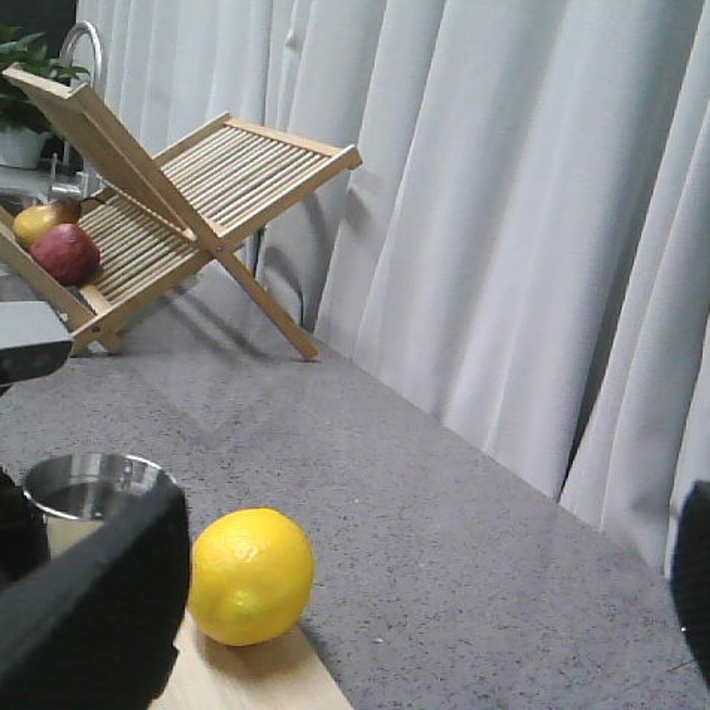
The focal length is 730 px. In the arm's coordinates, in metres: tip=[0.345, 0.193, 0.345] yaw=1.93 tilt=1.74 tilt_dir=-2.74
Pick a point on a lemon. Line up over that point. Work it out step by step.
Lemon: at (249, 577)
Going straight down, the gripper lands: below the image
Offset right in the image: about -0.063 m
Offset up in the image: about 0.213 m
Image right, in the arm's axes = (cos(yaw), sin(yaw)) = (cos(1.93), sin(1.93)) = (-0.352, 0.936)
Image up, in the arm's axes = (-sin(yaw), cos(yaw)) = (-0.936, -0.352)
Move = offset right * image right + offset up * image up = -0.063 * (-0.352, 0.936) + 0.213 * (-0.936, -0.352) = (-0.177, -0.134) m
Target = tip + move = (0.345, 0.193) + (-0.177, -0.134) = (0.168, 0.059) m
Length of the move = sqrt((-0.177)^2 + (-0.134)^2) = 0.222 m
Lined up before the move (within 0.02 m)? 0.222 >= 0.02, so no
